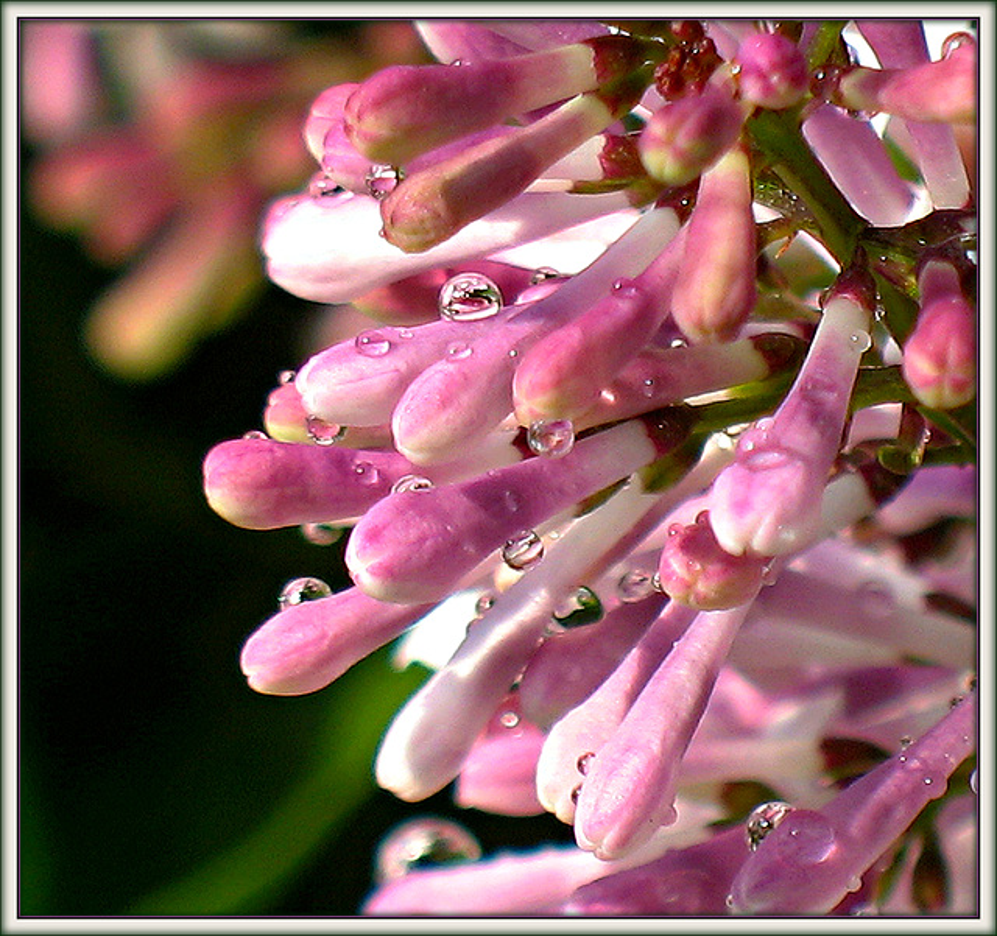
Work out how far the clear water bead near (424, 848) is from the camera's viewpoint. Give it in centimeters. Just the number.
7.9

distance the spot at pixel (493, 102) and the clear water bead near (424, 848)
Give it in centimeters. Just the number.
2.9

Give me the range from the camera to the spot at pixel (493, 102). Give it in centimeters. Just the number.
6.2

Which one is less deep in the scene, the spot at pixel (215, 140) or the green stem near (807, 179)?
green stem near (807, 179)

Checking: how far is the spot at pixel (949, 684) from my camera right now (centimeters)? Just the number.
7.5

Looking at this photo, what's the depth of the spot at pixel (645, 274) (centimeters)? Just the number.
6.2

